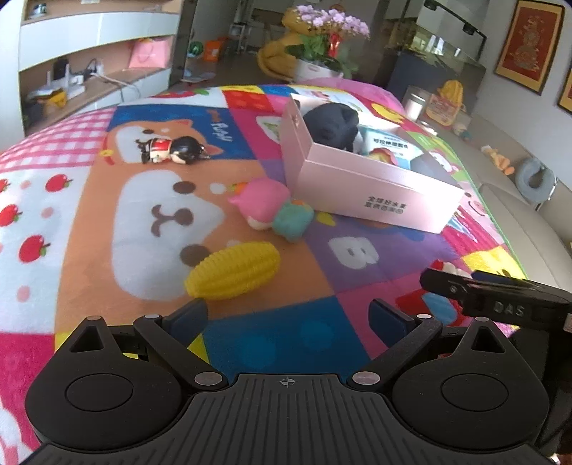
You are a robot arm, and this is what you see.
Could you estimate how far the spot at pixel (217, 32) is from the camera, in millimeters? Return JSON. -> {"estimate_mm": 3505}
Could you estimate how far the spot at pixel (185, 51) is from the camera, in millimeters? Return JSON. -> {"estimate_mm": 2040}
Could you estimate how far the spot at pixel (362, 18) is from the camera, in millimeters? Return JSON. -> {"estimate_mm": 3727}
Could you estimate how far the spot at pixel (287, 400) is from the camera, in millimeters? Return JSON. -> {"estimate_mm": 53}
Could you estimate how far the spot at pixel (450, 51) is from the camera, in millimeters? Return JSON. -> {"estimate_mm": 2084}
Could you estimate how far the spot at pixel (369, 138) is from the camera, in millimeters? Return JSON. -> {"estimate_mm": 322}
